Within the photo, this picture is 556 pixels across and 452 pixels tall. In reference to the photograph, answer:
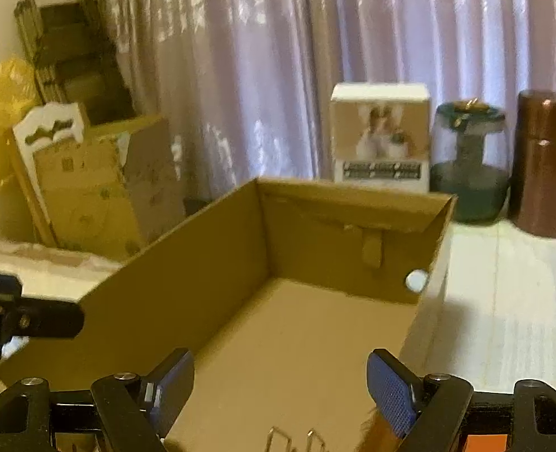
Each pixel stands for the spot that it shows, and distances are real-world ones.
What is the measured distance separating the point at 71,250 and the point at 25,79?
67.9 cm

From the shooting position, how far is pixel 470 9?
1145 millimetres

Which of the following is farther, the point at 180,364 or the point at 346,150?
the point at 346,150

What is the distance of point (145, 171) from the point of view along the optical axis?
119.1 centimetres

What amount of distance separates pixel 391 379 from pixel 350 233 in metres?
0.321

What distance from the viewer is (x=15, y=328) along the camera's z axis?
0.438 ft

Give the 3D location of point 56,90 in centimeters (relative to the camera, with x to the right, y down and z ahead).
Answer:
(-91.5, -57.6, 151.5)

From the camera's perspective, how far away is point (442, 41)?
124.0 cm

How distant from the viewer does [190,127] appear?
1801 millimetres

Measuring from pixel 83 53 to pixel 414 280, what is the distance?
71.20 inches

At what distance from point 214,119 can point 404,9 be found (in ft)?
2.929

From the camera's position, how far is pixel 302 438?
0.294m

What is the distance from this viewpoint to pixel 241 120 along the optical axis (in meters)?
1.701

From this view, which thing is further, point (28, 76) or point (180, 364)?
point (28, 76)

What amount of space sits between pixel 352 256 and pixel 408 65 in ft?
3.808

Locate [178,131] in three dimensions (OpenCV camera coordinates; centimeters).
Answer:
(-44.4, -42.8, 183.0)

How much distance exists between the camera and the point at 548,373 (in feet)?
1.009

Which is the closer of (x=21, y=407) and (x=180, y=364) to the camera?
(x=21, y=407)

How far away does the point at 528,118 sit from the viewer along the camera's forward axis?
18.98 inches

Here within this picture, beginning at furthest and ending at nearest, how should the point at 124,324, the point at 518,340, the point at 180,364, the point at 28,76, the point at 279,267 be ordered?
the point at 28,76 → the point at 279,267 → the point at 518,340 → the point at 124,324 → the point at 180,364

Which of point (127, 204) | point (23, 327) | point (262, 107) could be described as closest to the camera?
point (23, 327)

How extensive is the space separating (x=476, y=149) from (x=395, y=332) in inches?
11.43

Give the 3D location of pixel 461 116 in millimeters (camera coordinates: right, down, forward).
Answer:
(242, -148, 509)
